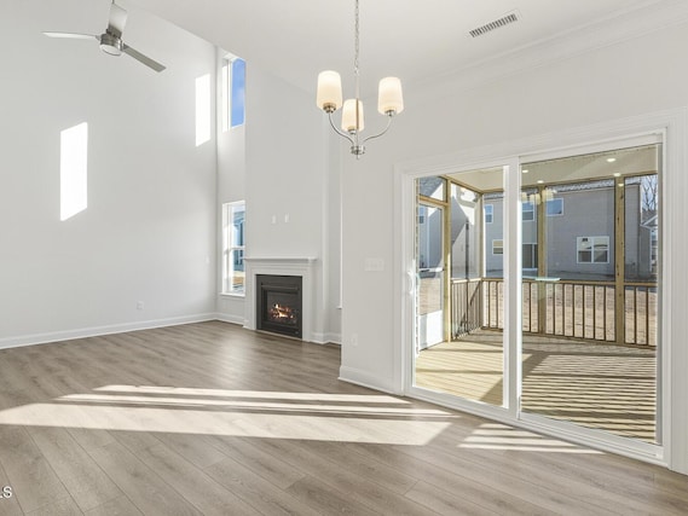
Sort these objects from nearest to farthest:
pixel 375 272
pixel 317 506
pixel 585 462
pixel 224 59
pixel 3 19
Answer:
pixel 317 506
pixel 585 462
pixel 375 272
pixel 3 19
pixel 224 59

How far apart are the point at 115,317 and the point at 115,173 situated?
2.34 metres

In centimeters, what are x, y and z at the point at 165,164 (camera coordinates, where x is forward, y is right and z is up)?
(698, -318, 166)

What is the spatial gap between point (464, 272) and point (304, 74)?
2.24 metres

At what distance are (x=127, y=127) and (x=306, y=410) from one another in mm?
5755

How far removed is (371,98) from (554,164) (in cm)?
182

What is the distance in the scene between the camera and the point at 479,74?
9.81 ft

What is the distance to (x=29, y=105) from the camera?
553cm

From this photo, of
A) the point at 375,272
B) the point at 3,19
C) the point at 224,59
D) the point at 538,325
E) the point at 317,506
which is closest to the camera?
the point at 317,506

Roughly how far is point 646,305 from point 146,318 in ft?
22.8

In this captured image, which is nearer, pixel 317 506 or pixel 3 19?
pixel 317 506

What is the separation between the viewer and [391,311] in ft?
11.8

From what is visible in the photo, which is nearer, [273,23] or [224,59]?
[273,23]

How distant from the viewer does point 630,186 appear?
2486 mm

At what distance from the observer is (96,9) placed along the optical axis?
6.07 metres

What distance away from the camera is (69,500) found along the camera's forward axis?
2.07 meters

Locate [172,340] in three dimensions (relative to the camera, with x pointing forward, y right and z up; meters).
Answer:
(5.89, -2.58, -1.24)

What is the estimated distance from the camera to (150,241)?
684 cm

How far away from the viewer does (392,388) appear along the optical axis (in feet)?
11.8

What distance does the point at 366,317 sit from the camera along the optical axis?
12.5 ft

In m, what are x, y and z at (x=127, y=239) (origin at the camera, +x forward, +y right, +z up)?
(6.57, -3.61, 0.30)

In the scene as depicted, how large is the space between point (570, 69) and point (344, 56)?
5.39 ft

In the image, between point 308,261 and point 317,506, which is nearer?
point 317,506
